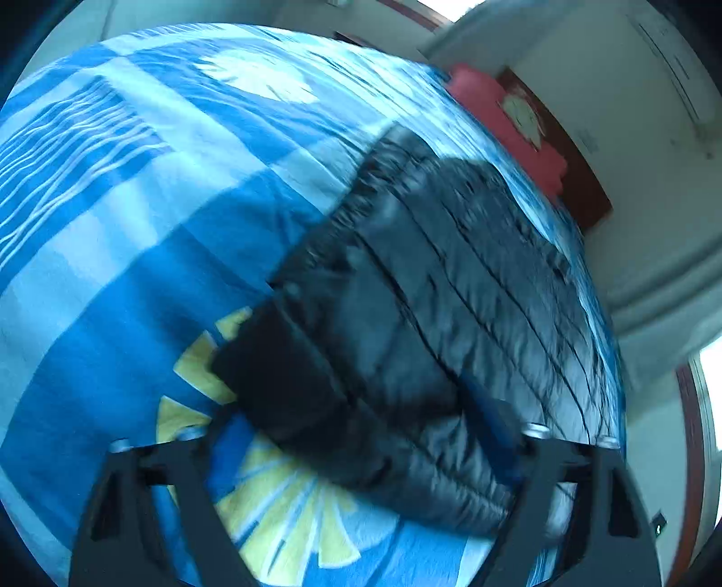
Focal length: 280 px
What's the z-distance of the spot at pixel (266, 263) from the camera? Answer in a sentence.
The spot at pixel (266, 263) appears at a camera distance of 12.3 centimetres.

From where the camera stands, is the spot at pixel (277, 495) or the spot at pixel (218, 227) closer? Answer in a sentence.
Depth-wise, of the spot at pixel (277, 495) and the spot at pixel (218, 227), the nearer is the spot at pixel (277, 495).

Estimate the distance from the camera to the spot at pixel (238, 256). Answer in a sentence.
In camera coordinates, the spot at pixel (238, 256) has a depth of 11.6 centimetres.

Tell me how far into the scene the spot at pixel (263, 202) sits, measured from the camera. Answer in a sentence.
The spot at pixel (263, 202) lies at roughly 13.6 centimetres from the camera.

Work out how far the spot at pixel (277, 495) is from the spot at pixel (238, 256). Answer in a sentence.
The distance of the spot at pixel (277, 495) from the spot at pixel (238, 256) is about 10.3 centimetres.

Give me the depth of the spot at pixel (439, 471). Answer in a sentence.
The camera is separated from the spot at pixel (439, 471) by 9.5 centimetres.

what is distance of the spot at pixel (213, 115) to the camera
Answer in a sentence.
The depth of the spot at pixel (213, 115) is 13.7 centimetres.

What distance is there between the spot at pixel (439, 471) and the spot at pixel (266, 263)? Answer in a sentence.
Going straight from the spot at pixel (439, 471) to the spot at pixel (266, 263) covers 12.0 centimetres.

